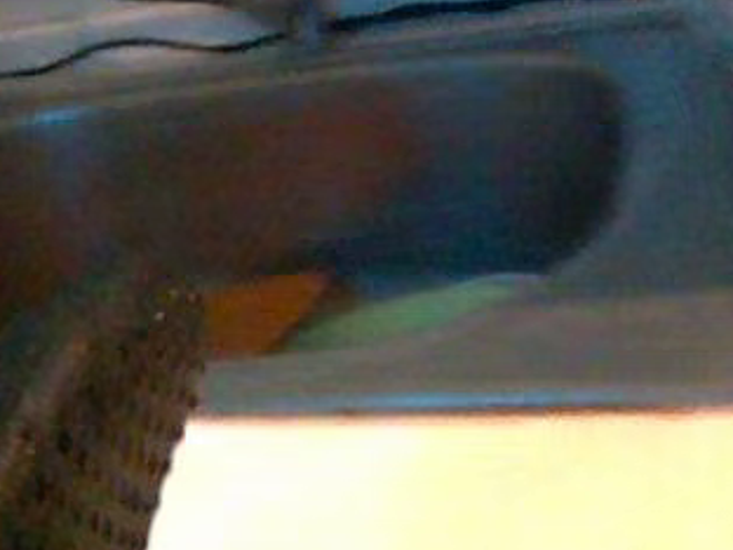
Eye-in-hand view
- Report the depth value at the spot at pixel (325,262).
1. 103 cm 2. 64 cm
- 2.
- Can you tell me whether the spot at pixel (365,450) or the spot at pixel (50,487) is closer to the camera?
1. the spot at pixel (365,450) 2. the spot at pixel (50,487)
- 2.
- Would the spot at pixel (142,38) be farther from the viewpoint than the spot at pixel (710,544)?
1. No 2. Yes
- 2.
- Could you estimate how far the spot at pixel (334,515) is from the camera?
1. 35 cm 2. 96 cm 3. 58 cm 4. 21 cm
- 4.
